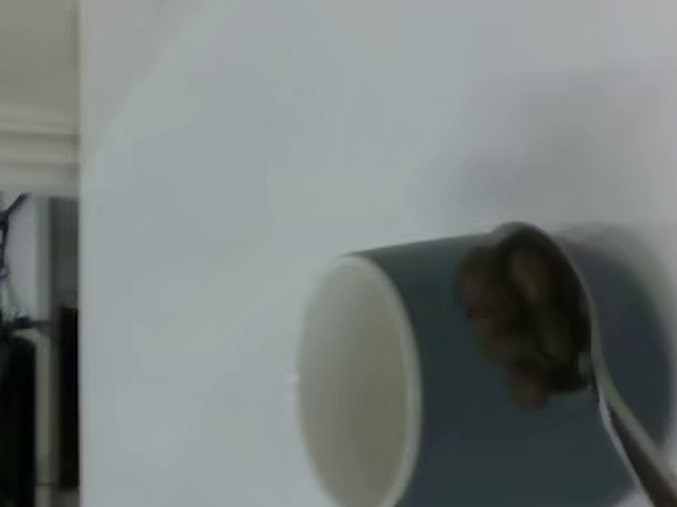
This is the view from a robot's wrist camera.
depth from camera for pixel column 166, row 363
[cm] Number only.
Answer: 77.5
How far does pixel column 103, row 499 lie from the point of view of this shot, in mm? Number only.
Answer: 902
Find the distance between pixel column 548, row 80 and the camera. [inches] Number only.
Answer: 17.0
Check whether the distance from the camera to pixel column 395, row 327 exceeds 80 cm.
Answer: no
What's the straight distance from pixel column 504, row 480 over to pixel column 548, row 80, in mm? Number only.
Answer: 147
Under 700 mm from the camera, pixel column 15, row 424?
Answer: no
